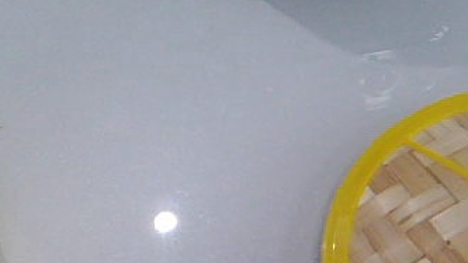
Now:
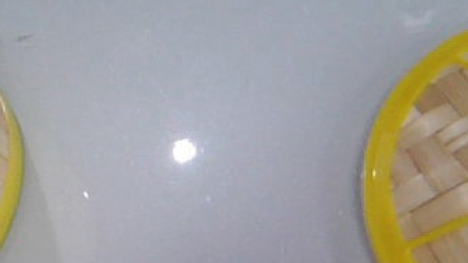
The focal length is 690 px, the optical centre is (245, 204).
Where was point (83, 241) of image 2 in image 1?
out of view
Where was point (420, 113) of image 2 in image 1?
[375, 193]
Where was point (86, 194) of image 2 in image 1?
out of view
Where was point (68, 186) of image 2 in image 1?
out of view
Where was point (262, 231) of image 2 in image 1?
out of view
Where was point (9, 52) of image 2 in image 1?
out of view
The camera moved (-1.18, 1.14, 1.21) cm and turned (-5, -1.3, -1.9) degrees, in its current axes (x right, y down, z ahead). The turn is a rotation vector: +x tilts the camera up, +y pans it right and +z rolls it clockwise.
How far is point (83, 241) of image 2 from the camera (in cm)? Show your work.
Same point in image 1: out of view, so can't triangulate
Estimated depth ≈ 39.0 cm
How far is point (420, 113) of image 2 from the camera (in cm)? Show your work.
Same point in image 1: (375, 193)
Lens distortion: small
Corrected for the turn = (375, 193) rotated by (5, 1.3, 1.9) degrees = (393, 137)
Shift in x = 393 - 420 = -27 px
Pixels from centre = 393 - 245 = 148 px
Depth = (focal length * move right - pixels from centre * move ahead) / shift = (690 * (-1.18) - 148 * 1.21) / (-27) = (-814.2 - 179.08) / (-27) = -993.28 / (-27) = 36.8 cm
